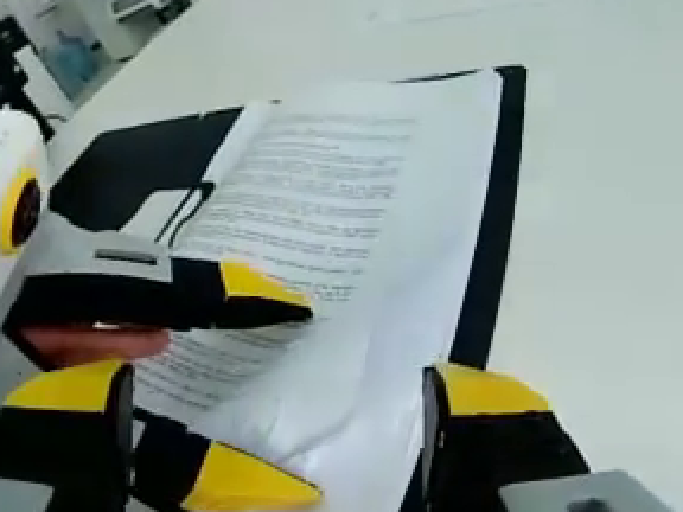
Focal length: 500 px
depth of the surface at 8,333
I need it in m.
It's roughly 0.147 m from the lens.
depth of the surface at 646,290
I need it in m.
It's roughly 0.187 m from the lens.
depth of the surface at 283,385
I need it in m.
It's roughly 0.214 m from the lens.
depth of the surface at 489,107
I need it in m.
It's roughly 0.297 m from the lens.
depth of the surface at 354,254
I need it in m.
It's roughly 0.256 m from the lens.
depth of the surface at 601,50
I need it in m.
It's roughly 0.293 m from the lens.
